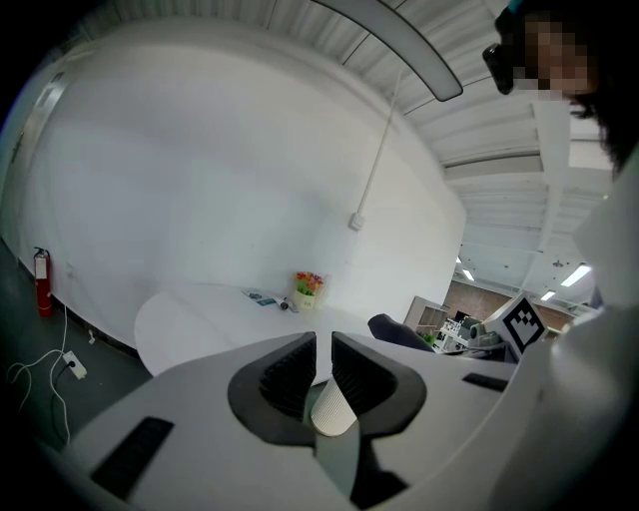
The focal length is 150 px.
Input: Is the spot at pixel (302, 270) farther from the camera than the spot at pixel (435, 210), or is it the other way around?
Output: The spot at pixel (435, 210).
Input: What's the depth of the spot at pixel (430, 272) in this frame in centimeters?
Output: Roughly 143.3 cm.
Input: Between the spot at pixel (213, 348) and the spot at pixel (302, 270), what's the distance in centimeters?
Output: Roughly 60.2 cm.
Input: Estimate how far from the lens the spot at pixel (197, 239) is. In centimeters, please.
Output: Roughly 60.8 cm.
